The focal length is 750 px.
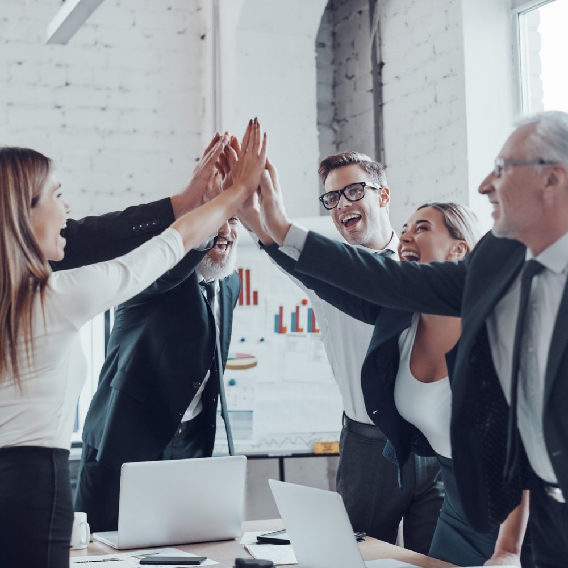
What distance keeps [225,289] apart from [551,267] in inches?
63.6

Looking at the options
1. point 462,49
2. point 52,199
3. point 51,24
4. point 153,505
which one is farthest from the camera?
point 462,49

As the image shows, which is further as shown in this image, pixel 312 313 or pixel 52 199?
pixel 312 313

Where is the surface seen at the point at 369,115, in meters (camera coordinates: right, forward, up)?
(0.43, 3.80, 0.86)

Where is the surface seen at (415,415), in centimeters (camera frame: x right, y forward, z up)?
(33, 189, -33)

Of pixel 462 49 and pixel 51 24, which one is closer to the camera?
pixel 51 24

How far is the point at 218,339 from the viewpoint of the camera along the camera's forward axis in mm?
2590

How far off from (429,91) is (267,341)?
4.41ft

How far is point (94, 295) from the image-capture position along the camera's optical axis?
4.71 ft

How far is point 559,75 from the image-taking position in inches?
118

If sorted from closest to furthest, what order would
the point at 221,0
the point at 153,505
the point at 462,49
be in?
the point at 153,505
the point at 462,49
the point at 221,0

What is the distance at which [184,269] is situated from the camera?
2.31 metres

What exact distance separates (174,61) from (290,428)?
196 centimetres

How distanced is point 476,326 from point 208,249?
3.65 feet

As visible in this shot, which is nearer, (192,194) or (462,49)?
(192,194)

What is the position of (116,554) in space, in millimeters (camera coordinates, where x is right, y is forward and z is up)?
(-412, 1841, -665)

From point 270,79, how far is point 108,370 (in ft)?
6.10

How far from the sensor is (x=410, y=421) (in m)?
1.92

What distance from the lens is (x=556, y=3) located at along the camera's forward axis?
3070 millimetres

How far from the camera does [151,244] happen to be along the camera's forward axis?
1.60m

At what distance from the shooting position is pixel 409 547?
83.6 inches

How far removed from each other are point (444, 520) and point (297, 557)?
39cm

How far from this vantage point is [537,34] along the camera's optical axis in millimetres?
3150
